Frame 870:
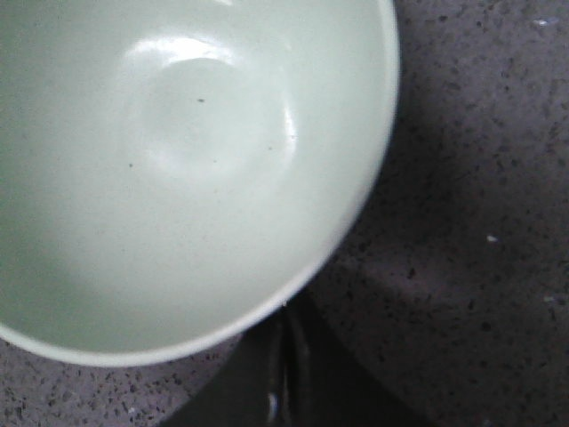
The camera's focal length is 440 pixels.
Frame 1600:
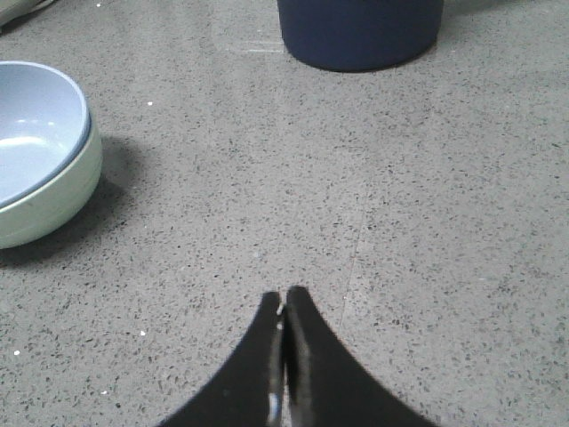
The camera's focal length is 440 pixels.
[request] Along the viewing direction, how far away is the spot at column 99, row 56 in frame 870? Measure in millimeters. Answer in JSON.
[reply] {"answer_mm": 149}
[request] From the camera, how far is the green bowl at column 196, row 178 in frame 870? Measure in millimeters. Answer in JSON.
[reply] {"answer_mm": 148}
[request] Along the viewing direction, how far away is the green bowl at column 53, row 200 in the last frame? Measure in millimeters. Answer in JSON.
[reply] {"answer_mm": 272}
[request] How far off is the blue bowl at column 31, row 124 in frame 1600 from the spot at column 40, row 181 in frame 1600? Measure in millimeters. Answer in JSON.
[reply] {"answer_mm": 112}
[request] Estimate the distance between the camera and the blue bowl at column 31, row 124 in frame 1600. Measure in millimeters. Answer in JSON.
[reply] {"answer_mm": 346}
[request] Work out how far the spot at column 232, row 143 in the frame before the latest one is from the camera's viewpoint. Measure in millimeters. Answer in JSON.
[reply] {"answer_mm": 148}
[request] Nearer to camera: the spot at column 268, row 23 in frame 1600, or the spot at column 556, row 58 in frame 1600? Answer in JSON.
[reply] {"answer": "spot at column 556, row 58 in frame 1600"}
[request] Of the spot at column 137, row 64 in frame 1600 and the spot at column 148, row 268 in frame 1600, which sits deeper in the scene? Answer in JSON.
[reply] {"answer": "spot at column 137, row 64 in frame 1600"}
